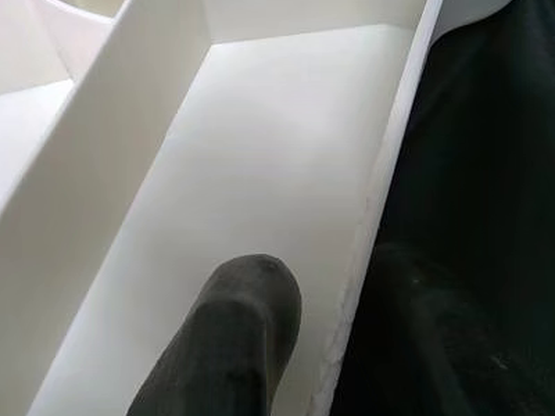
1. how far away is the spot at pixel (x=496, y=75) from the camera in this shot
approx. 134 mm
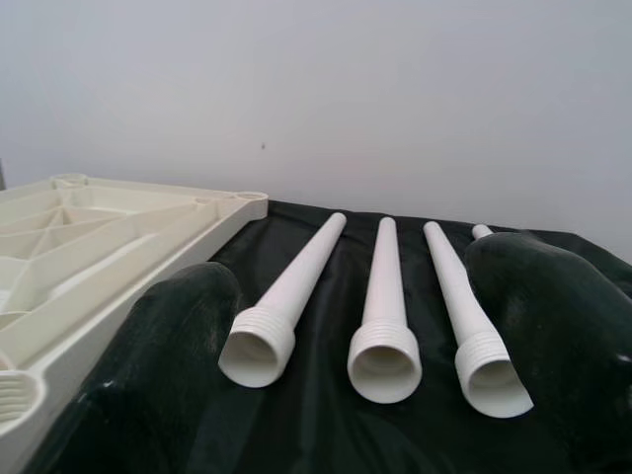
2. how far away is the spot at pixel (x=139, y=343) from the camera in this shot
approx. 63 mm
